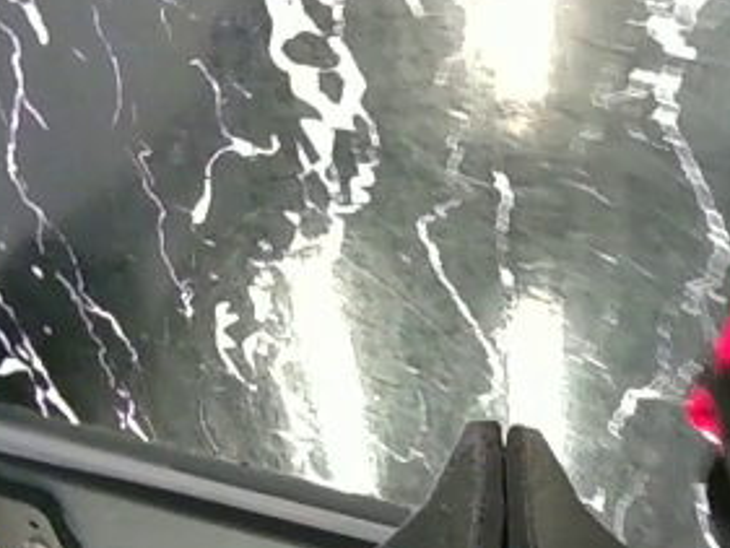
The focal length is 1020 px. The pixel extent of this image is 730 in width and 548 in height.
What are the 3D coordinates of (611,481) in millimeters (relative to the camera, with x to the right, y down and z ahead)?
(81, 68, 325)

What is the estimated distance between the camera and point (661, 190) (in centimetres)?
25.2

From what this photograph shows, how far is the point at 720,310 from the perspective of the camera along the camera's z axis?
266 mm

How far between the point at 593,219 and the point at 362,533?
19.2cm

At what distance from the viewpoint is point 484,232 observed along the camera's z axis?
0.939ft

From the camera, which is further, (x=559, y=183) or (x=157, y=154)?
(x=157, y=154)

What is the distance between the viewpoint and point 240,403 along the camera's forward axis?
38.5cm

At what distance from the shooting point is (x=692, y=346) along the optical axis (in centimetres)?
27.7

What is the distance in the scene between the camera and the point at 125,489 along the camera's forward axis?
0.463 meters

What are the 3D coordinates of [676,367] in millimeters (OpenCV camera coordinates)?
(90, 27, 284)

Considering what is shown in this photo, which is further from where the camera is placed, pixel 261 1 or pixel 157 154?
pixel 157 154

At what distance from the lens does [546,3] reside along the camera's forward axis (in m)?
0.237

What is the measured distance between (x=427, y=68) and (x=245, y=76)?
5.6 cm

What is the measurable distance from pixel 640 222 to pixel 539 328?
52mm

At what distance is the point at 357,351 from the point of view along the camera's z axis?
13.38 inches

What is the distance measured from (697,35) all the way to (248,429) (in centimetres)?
23.5

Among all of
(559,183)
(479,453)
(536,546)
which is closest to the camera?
(536,546)

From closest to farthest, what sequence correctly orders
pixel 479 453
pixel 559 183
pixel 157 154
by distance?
1. pixel 479 453
2. pixel 559 183
3. pixel 157 154

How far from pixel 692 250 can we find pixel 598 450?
0.088 m

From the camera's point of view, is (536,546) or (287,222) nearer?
(536,546)

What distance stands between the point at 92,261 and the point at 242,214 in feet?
0.243

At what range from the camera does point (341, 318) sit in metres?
0.333

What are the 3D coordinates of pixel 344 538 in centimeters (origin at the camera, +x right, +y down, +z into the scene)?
(-0.8, 10.7, 41.4)
